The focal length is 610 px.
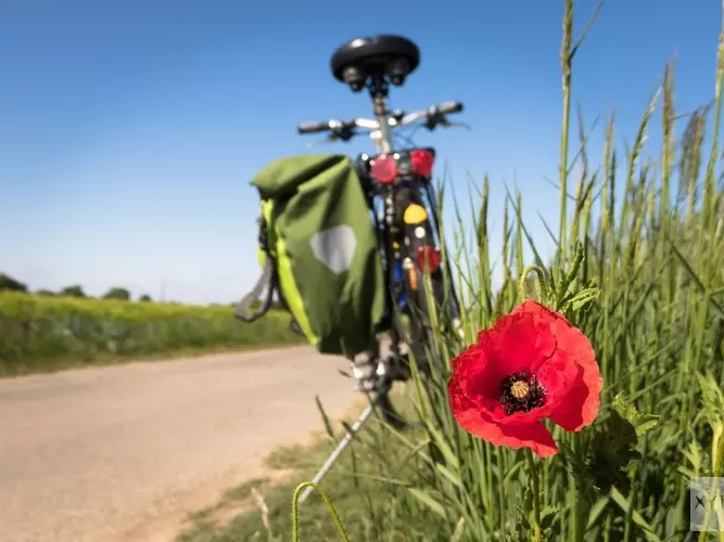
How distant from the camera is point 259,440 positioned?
3641mm

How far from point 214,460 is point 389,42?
227cm

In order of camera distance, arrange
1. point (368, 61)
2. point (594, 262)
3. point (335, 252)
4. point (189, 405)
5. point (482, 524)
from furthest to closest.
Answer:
point (189, 405) > point (368, 61) > point (335, 252) > point (594, 262) > point (482, 524)

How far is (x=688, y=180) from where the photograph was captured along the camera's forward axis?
1.29 metres

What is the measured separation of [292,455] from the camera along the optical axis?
3.07 meters

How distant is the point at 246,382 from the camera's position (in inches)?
234

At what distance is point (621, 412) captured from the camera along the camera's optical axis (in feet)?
2.02

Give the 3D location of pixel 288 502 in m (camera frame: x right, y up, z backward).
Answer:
(-0.26, -0.81, -2.13)

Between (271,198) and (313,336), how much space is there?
0.50m

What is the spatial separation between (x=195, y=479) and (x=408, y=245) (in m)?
1.58

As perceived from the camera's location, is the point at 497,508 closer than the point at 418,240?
Yes

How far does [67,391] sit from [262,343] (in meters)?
5.44

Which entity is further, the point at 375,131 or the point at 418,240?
the point at 375,131

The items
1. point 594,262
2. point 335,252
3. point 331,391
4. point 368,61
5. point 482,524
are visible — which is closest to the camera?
point 482,524

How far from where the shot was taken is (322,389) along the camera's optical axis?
5.64 metres

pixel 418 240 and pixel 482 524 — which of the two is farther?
pixel 418 240

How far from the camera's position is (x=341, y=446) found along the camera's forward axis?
188 centimetres

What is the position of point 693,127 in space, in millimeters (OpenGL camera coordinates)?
(702, 305, -1306)

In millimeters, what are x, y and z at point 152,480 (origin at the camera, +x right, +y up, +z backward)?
(-996, -998, -2867)

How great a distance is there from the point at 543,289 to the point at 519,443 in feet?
0.60

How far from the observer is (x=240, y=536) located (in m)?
1.97

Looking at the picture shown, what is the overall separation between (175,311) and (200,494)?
1027 cm

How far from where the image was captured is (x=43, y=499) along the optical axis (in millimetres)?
2595
